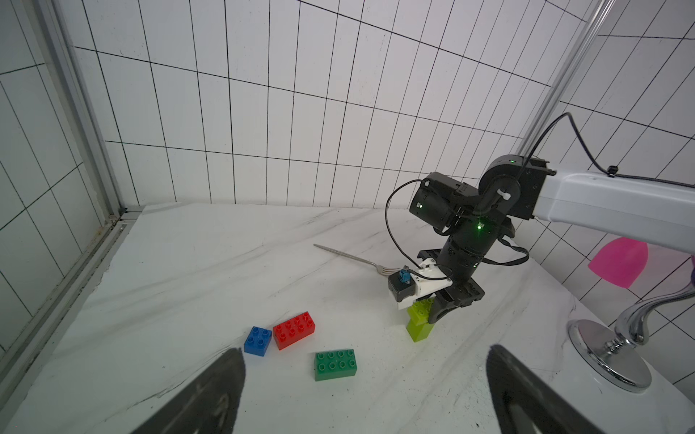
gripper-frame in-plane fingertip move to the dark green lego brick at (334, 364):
Left by 1.5 in, down by 10.4 in
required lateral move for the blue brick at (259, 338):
Left
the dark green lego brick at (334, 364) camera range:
14.6 in
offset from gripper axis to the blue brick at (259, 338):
Left by 6.1 in, down by 9.4 in
